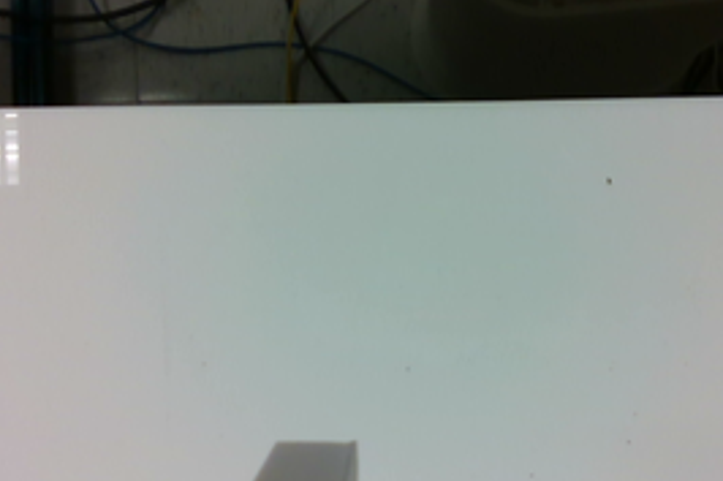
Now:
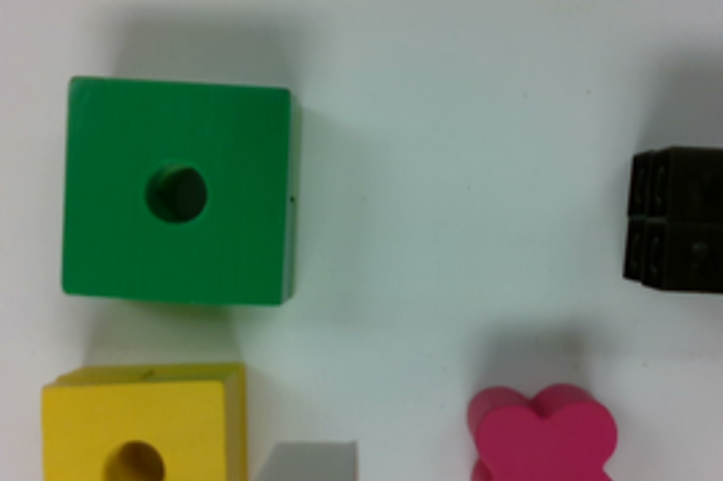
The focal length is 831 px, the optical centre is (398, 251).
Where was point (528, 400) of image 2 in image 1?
out of view
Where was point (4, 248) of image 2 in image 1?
out of view
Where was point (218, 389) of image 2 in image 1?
out of view
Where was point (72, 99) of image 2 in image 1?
out of view
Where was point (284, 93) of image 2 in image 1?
out of view
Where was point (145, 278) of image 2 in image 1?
out of view
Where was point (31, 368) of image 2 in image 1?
out of view
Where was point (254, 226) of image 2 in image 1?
out of view
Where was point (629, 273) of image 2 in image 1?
out of view
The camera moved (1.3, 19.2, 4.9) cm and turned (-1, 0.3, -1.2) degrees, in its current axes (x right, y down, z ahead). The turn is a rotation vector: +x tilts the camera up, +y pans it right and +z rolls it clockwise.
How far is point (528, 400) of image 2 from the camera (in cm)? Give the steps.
Same point in image 1: out of view, so can't triangulate
Depth ~ 25.6 cm
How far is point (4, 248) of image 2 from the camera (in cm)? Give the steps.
Same point in image 1: out of view, so can't triangulate
Depth ~ 25.8 cm
